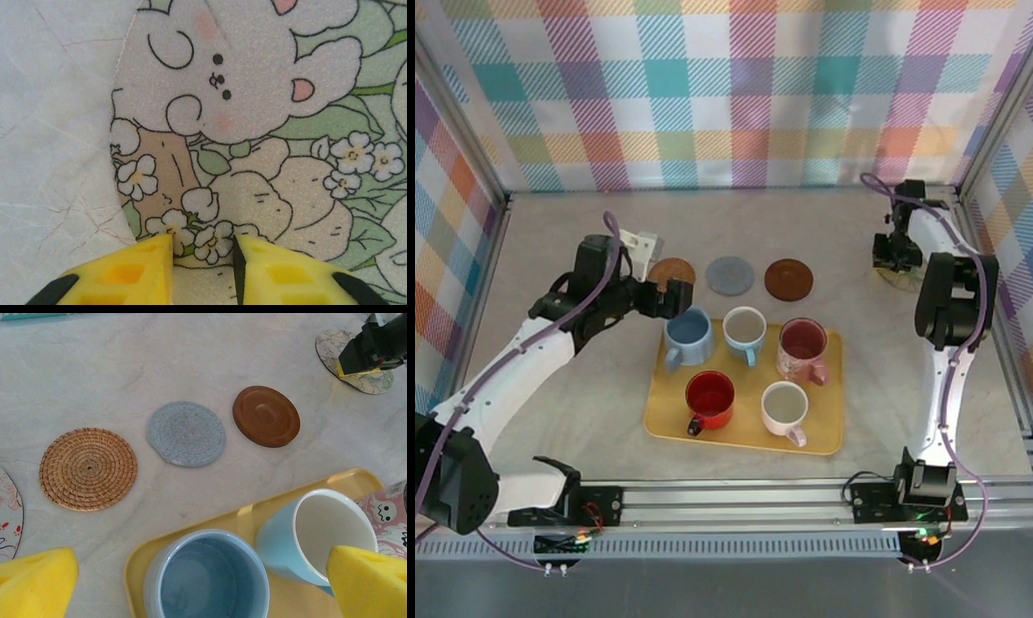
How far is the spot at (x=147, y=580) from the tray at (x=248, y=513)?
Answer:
5.8in
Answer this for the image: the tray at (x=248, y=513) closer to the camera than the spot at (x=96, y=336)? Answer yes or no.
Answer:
yes
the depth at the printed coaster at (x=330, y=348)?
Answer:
20.3in
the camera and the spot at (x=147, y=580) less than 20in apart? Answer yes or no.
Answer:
yes
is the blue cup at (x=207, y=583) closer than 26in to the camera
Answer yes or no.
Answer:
yes
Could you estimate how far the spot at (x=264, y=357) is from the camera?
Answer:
17.9in
